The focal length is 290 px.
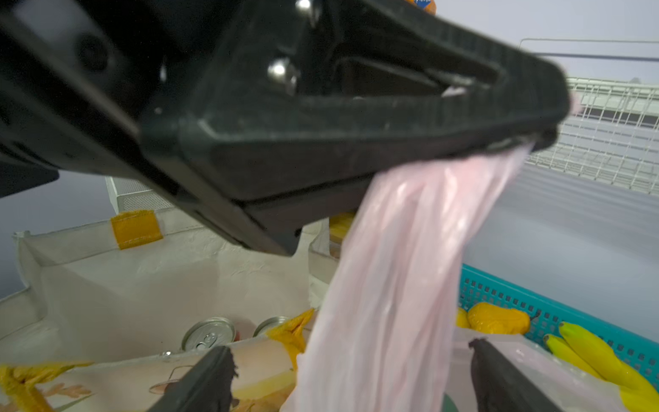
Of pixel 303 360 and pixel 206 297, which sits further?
pixel 206 297

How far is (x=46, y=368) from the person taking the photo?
7.27 inches

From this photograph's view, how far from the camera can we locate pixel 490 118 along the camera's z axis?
0.057 metres

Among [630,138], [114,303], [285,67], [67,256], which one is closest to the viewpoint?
[285,67]

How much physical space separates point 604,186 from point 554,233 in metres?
0.095

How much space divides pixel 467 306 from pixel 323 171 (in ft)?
1.655

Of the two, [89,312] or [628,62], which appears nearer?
[89,312]

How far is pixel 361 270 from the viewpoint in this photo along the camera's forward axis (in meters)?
0.066

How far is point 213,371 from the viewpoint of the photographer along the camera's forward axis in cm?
8.7

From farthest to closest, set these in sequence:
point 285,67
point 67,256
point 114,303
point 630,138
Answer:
point 630,138 > point 114,303 > point 67,256 > point 285,67

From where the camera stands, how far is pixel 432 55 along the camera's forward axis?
7.1 cm

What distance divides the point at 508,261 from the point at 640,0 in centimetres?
37.9

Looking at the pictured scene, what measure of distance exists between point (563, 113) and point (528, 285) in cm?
54.3

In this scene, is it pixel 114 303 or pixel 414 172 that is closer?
pixel 414 172

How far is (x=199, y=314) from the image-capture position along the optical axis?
381 millimetres

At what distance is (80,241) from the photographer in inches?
11.56

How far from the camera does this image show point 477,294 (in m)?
0.466

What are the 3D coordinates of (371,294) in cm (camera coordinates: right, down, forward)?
(1.0, 1.9, 6.6)

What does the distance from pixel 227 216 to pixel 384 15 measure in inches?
2.55

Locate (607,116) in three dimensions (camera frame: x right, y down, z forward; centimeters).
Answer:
(37.0, -11.2, 35.2)

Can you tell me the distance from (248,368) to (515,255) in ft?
1.538

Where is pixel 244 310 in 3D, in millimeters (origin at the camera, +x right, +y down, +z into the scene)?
(-113, 131, 401)

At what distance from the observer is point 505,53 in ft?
0.215
